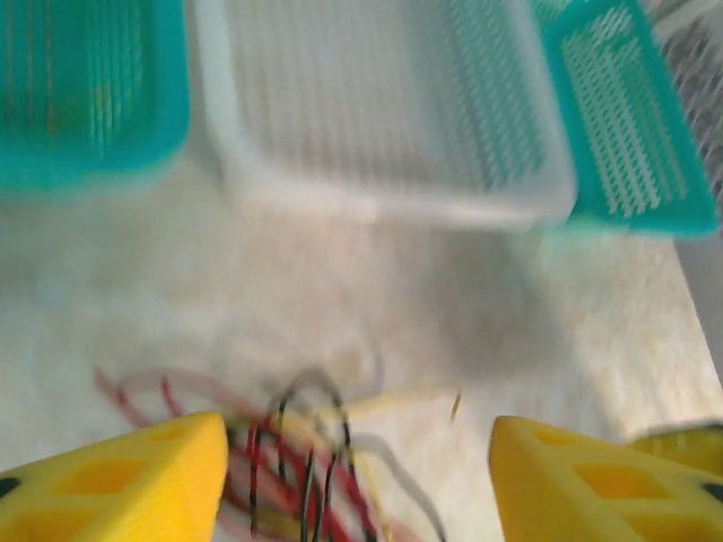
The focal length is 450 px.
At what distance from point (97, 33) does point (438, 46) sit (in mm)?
280

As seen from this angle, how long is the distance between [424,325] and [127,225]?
0.22 metres

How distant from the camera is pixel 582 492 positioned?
0.204ft

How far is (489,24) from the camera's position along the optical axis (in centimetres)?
37.1

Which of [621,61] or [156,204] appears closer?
[156,204]

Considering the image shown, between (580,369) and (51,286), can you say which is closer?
(51,286)

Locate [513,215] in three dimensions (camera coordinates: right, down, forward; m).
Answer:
(0.098, -0.037, 0.274)

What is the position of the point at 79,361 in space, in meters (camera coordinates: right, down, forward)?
(-0.139, 0.044, 0.223)

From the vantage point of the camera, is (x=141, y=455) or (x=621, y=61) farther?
(x=621, y=61)

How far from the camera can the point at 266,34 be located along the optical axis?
0.33 m

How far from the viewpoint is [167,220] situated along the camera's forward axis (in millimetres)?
266

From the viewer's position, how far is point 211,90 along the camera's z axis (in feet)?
0.60

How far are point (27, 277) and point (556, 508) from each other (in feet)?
0.82

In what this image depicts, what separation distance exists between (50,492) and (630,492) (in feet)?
0.29

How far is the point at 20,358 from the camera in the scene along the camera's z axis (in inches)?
8.30

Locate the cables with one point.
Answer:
[294, 452]

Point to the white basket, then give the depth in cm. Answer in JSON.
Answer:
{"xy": [372, 192], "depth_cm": 21.6}

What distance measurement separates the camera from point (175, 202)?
27.1 centimetres

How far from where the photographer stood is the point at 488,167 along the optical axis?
0.36 m
